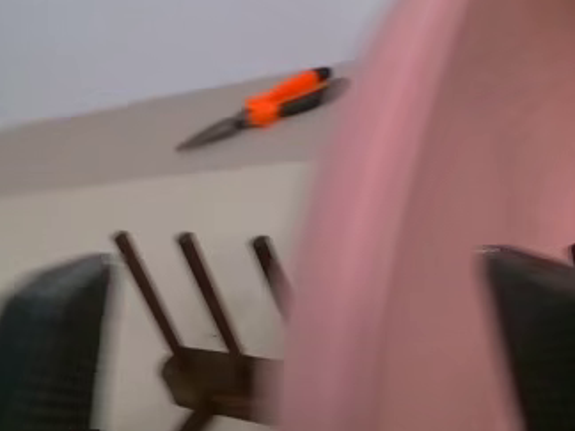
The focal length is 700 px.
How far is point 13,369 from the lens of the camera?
69mm

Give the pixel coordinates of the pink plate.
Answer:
(453, 286)

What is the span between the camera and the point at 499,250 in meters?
0.100

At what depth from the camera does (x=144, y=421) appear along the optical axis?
0.337 m

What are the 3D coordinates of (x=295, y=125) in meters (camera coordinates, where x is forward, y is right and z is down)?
(0.592, 0.006, -0.076)

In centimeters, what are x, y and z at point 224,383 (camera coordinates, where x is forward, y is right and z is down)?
(32.0, -2.9, 7.8)

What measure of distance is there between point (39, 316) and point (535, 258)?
0.066 metres

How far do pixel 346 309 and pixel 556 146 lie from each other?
15.9 centimetres

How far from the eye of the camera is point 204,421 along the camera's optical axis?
1.039 ft

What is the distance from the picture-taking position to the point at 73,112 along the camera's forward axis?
82.4 cm

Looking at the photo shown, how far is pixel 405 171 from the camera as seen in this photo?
0.329ft

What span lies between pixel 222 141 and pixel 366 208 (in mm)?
530

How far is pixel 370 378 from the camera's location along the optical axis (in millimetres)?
94

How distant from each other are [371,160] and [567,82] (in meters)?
0.147

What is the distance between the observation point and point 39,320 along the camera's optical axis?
7.6 cm
